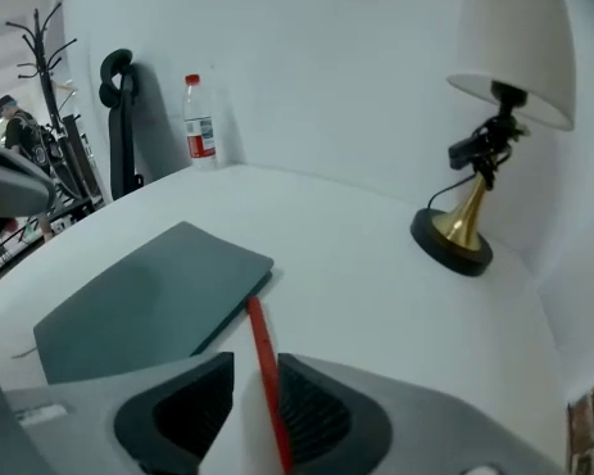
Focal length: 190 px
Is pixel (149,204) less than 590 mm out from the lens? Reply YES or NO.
YES
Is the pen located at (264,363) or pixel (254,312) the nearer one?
The pen located at (264,363) is closer.
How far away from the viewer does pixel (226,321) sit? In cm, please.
Depth: 14.1 cm.
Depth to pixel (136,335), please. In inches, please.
Its depth is about 4.3 in.
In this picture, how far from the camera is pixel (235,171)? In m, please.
The camera is 0.452 m from pixel (235,171).
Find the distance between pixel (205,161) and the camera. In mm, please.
About 433 mm from the camera.
